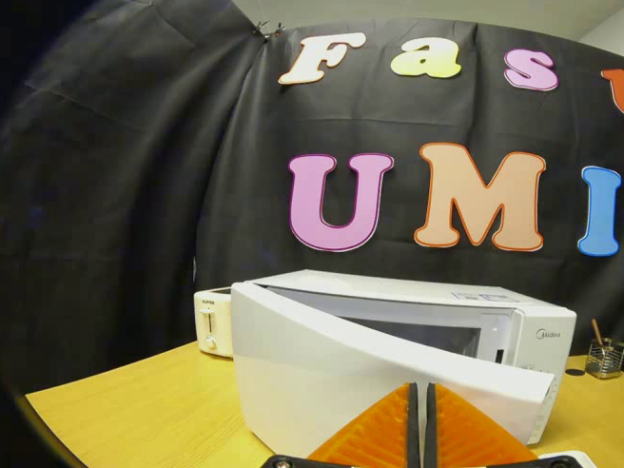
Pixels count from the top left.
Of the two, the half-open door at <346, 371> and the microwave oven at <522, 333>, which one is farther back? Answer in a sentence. The microwave oven is farther.
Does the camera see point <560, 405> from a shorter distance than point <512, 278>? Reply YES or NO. YES
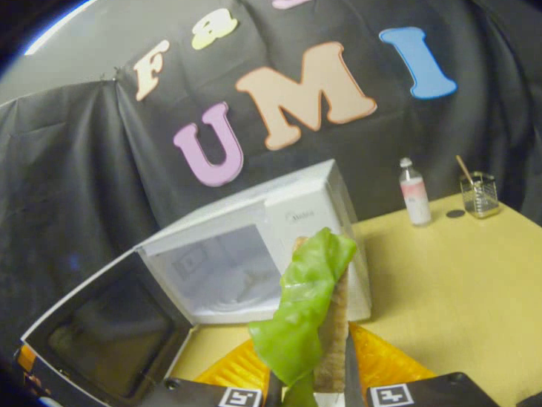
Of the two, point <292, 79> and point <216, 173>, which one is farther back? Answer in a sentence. Point <216, 173> is farther.
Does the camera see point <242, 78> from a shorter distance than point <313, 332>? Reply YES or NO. NO
